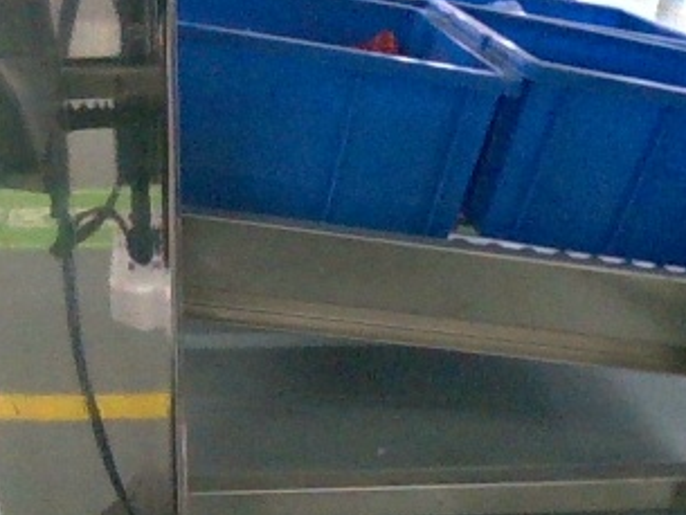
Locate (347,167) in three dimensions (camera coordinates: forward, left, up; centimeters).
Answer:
(86.3, -0.1, 8.2)

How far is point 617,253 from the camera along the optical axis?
97.0cm

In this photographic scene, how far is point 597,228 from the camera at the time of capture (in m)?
0.95

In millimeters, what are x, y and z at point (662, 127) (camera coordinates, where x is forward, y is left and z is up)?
(911, -292, 118)

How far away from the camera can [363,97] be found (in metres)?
0.84

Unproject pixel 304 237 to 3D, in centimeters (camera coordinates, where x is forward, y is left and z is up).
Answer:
(82.4, 3.7, 1.8)

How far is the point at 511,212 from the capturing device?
92.2cm

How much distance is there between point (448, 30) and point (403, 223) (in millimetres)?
255

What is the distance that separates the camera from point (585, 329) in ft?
3.06

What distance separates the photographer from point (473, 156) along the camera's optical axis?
0.88m

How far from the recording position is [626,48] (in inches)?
48.53

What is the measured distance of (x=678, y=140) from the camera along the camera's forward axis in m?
0.92

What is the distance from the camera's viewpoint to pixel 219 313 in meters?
0.85
